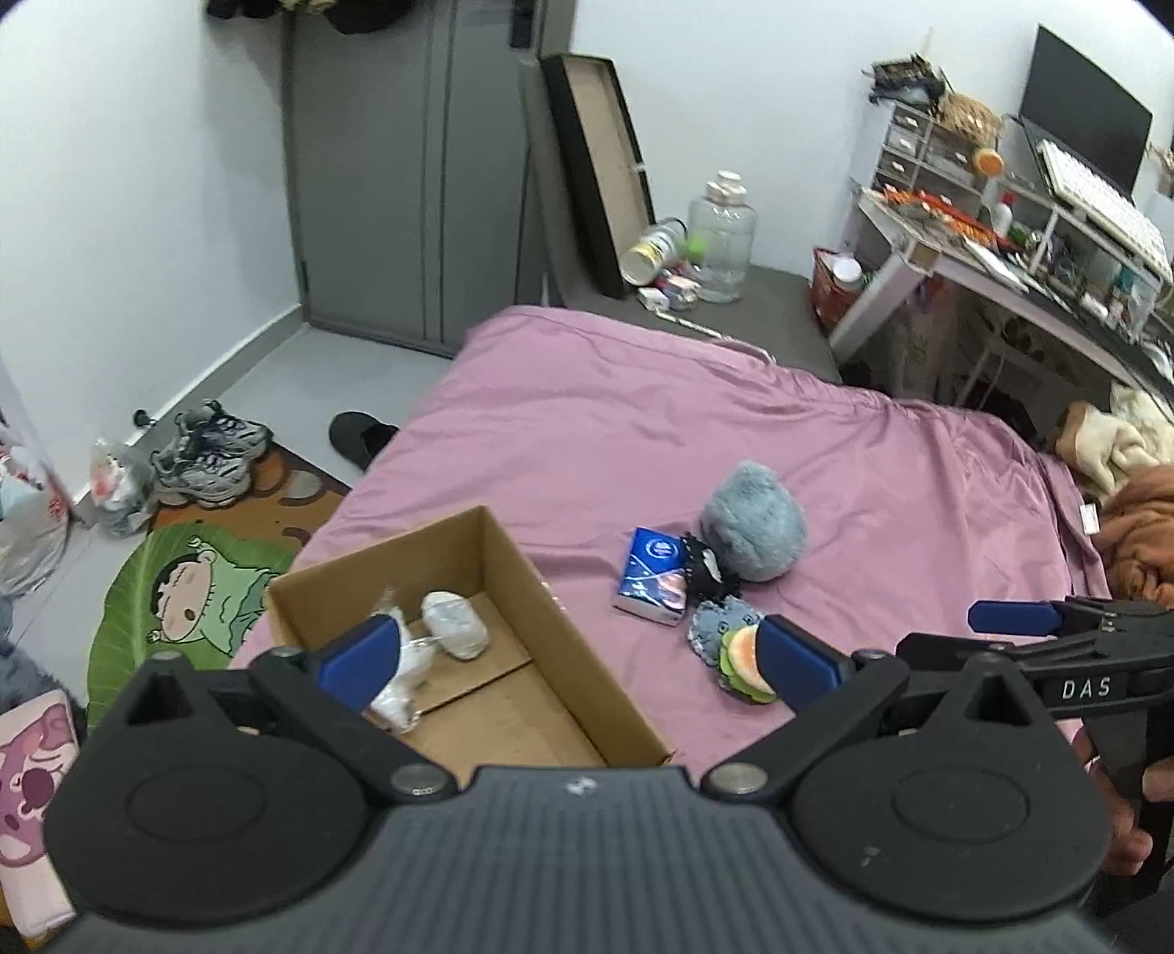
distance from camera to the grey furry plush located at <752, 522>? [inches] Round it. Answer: 16
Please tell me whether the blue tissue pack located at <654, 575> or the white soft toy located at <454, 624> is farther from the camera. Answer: blue tissue pack
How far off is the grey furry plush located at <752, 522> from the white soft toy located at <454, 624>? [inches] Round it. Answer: 9
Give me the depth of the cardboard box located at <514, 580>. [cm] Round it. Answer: 35
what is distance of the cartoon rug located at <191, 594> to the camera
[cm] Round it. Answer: 84
